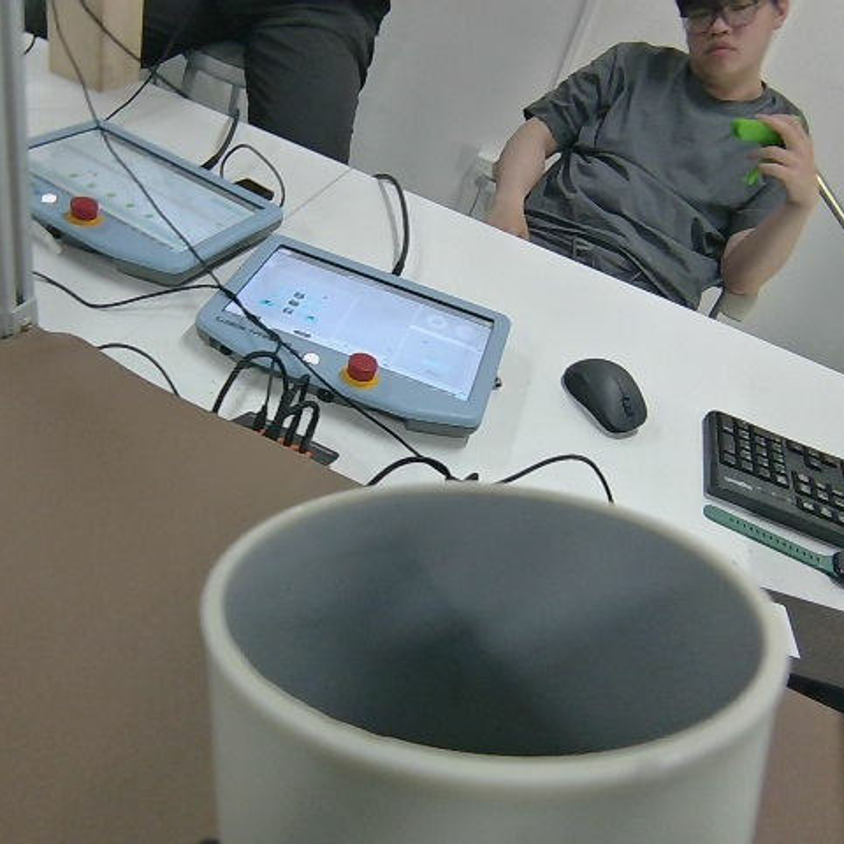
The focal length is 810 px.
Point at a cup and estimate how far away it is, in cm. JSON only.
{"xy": [489, 702], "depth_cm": 15.1}
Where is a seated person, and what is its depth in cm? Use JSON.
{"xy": [676, 141], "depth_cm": 155.1}
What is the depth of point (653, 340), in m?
1.045
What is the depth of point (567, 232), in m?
1.529
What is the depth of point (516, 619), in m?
0.147
